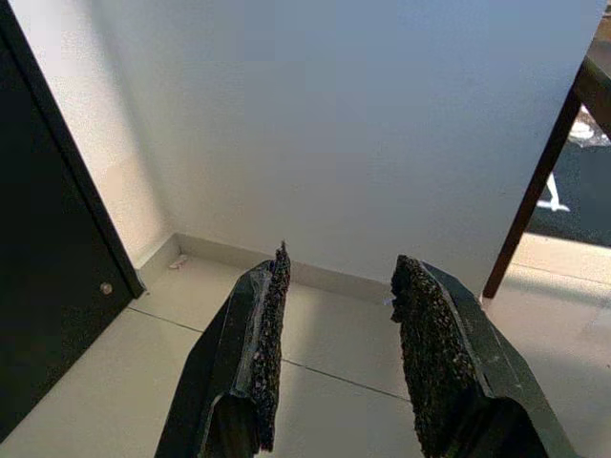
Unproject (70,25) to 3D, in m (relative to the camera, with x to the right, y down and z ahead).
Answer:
(-0.491, -0.416, 0.804)

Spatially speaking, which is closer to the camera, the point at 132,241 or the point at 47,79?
the point at 47,79

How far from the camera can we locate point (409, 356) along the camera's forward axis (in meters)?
0.096

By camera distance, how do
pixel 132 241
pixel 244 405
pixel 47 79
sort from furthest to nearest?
1. pixel 132 241
2. pixel 47 79
3. pixel 244 405

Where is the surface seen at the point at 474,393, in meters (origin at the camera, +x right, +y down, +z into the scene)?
(0.029, 0.029, 0.066)

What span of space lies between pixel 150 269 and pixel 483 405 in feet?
3.987

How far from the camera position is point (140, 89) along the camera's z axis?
0.938 m

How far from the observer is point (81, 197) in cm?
89.8

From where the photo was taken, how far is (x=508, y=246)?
918mm

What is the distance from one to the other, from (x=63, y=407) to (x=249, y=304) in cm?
106.6

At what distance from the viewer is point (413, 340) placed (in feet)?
0.302

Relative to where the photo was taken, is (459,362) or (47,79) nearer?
(459,362)

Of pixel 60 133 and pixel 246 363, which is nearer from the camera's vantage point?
pixel 246 363

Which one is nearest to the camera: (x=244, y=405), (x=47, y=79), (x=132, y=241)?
(x=244, y=405)

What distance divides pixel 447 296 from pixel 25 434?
110.2 centimetres

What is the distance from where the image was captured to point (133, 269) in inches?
43.48

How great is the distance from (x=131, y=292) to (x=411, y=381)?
1171mm

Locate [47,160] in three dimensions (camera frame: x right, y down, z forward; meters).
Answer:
(-0.545, -0.134, 0.812)

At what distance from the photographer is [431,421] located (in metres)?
0.077

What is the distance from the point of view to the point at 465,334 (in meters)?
0.076

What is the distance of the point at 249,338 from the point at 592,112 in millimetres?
708

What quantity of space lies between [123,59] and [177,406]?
1.015m

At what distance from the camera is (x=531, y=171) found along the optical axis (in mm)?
774
